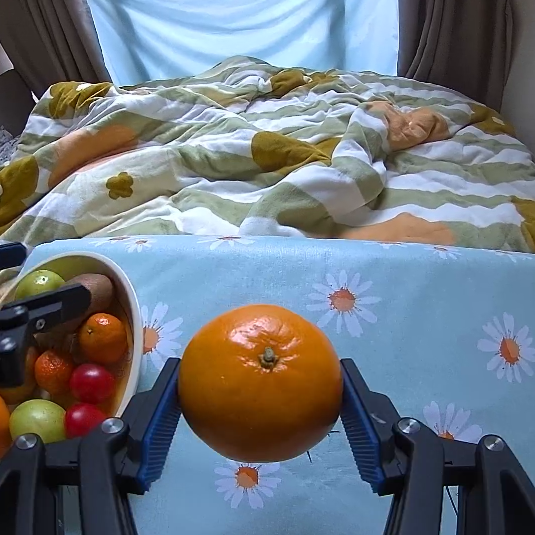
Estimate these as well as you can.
> To start with the rightmost of the two items in the image, which should the arm pick up, the small orange at (102,335) or the large orange at (261,385)?
the large orange
> Sweeping across the picture rightward, which of the large orange at (261,385) or the small orange at (102,335) gets touched first?
the small orange
